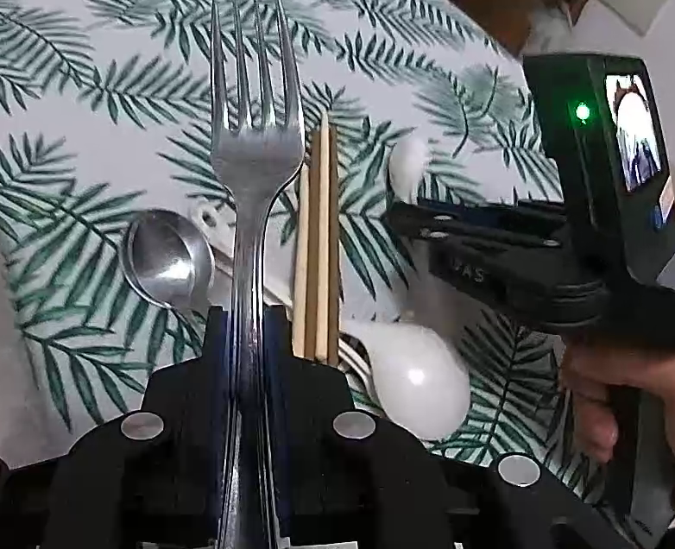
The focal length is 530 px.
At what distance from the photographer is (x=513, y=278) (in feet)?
0.656

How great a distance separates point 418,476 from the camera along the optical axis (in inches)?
2.97

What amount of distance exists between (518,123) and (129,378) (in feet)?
1.273

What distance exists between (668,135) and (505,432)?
1.755 meters

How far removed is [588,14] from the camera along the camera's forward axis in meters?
1.598

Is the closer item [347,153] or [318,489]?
[318,489]

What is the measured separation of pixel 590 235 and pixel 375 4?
420 millimetres

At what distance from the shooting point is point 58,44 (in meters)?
0.320

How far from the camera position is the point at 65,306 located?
0.222 metres

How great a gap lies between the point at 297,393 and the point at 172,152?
238mm

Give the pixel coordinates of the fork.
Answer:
[255,293]

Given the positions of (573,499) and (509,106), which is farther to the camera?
(509,106)

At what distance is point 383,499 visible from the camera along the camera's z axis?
7.1cm

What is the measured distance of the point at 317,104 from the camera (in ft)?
1.206

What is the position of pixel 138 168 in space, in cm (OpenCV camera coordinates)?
(-11.2, -5.9, 28.1)

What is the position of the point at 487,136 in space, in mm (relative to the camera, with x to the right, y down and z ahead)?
(126, -109, 417)

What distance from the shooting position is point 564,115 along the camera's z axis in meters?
0.175
